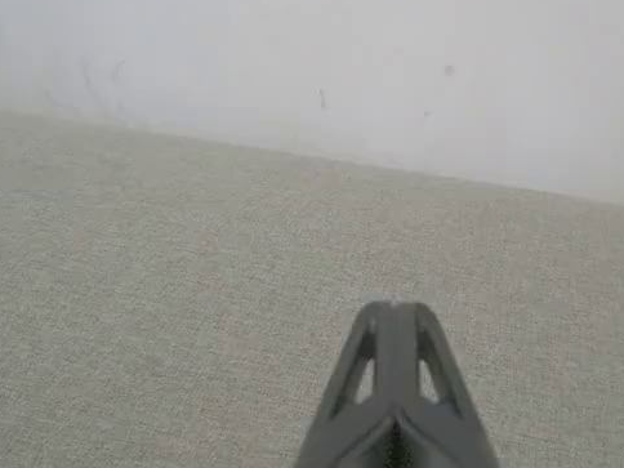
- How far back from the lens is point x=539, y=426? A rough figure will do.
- 27 cm
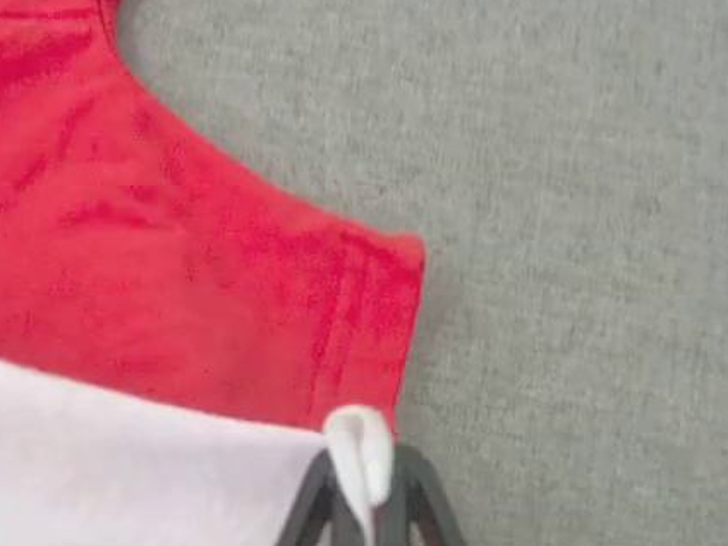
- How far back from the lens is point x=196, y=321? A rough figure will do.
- 19 cm
